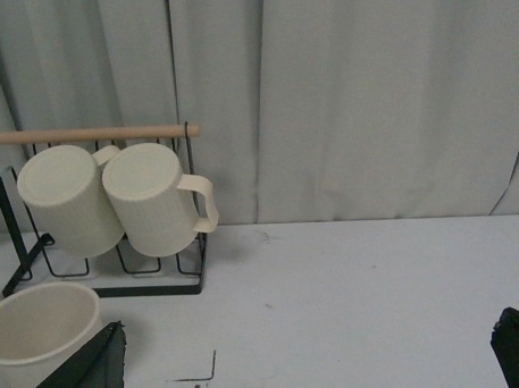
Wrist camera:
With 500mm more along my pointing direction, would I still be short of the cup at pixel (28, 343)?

no

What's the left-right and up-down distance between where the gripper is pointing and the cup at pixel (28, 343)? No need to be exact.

left by 210mm / down by 223mm

